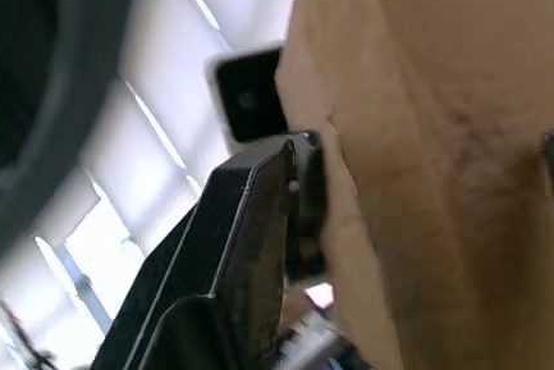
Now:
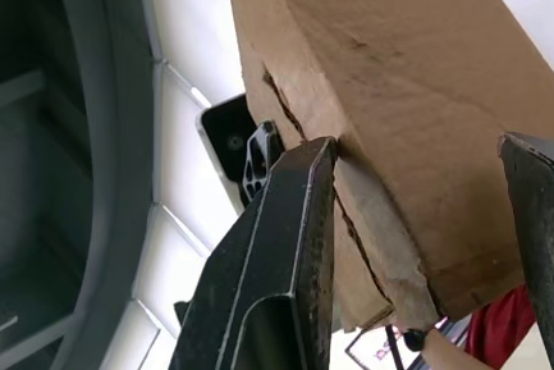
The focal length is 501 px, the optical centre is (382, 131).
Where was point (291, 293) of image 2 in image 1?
on the gripper
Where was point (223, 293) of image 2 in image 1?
on the gripper
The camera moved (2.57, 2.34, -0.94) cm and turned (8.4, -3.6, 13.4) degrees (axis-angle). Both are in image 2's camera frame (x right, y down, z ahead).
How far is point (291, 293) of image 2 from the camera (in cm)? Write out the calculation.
Same point in image 1: it moves with the camera, so can't triangulate
Estimated depth ≈ 5.9 cm
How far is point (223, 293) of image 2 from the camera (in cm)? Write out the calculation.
Same point in image 1: it moves with the camera, so can't triangulate
Estimated depth ≈ 6.0 cm
